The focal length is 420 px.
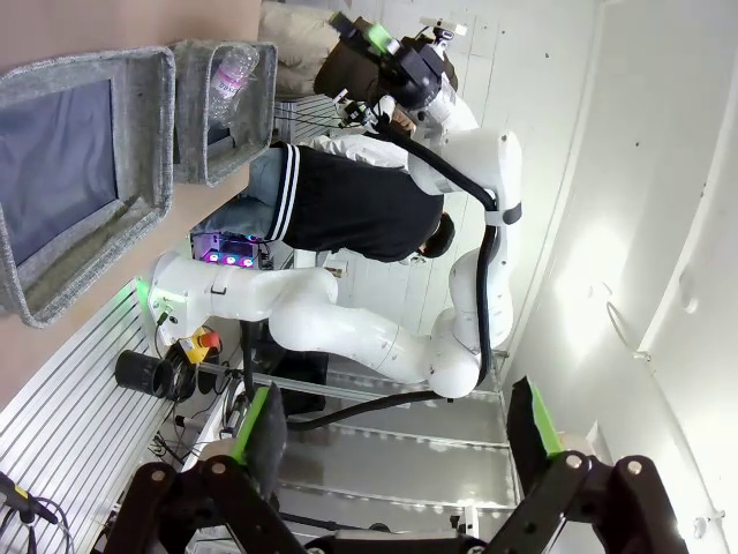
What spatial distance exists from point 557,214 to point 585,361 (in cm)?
133.1

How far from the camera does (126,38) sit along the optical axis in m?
0.398

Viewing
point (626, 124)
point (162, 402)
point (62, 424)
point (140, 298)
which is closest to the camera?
point (62, 424)

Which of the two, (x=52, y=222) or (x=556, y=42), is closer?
(x=52, y=222)

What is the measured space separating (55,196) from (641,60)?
9.506 ft

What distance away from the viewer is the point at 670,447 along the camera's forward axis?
1.509 metres

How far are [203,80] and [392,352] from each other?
0.576m

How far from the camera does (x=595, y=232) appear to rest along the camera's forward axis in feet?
8.539

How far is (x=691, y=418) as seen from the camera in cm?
141.2

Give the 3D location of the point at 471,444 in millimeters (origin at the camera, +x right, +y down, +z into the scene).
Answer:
(815, 1324, 3199)

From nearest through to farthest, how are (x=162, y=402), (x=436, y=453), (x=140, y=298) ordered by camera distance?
(x=140, y=298), (x=162, y=402), (x=436, y=453)

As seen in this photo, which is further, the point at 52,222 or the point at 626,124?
the point at 626,124

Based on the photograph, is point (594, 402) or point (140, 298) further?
point (594, 402)

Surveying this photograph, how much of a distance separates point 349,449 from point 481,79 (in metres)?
3.035

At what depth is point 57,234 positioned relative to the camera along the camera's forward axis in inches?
14.49

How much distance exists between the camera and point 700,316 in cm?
147.1

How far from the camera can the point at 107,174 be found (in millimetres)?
438

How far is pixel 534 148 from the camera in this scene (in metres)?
3.032

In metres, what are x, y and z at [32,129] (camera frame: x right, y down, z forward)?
(-0.333, -0.151, 0.293)

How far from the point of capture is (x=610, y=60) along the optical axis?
2376 mm

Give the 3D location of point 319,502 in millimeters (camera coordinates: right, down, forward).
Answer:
(-369, 1566, 2700)

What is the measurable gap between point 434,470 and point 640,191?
244.1 cm

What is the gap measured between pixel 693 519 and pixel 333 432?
2672 mm
